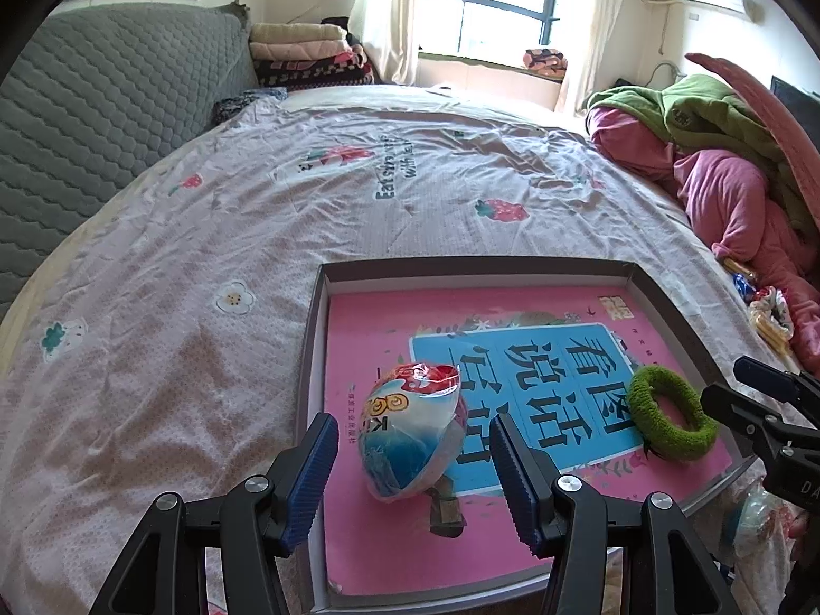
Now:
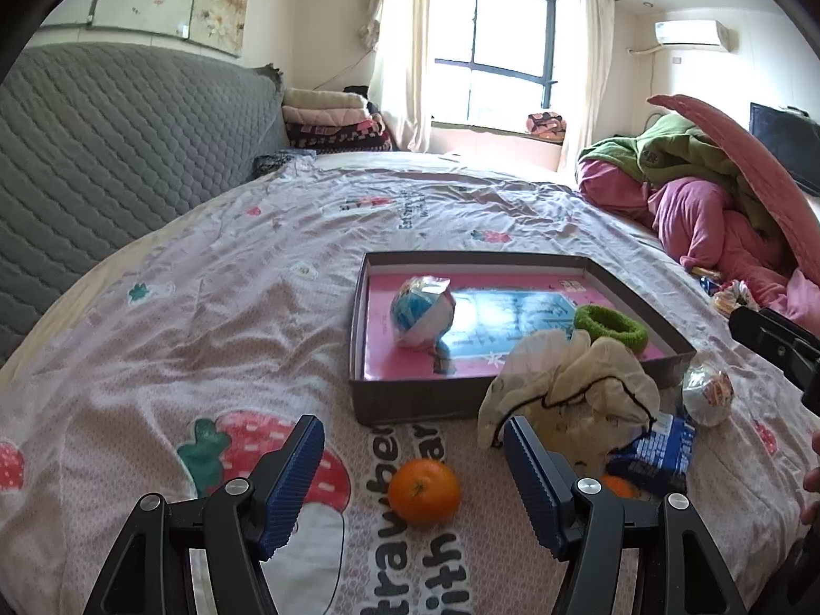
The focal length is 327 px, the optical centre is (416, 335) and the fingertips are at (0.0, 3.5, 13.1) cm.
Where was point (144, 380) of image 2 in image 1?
[66, 518]
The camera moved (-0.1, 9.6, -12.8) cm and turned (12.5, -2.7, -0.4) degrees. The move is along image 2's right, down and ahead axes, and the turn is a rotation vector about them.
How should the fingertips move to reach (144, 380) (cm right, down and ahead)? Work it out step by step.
In image 1: (66, 518)
Lens distortion: too large to triangulate
Estimated depth ≈ 19.7 cm
Right of the camera ≈ -22.4 cm
Down from the camera ≈ 3.7 cm
From the fingertips = (right, down, depth) - fingertips = (-22.4, 3.7, 19.7) - (0.0, 3.5, 13.1) = (-22.4, 0.2, 6.6) cm
Between the fingers? no
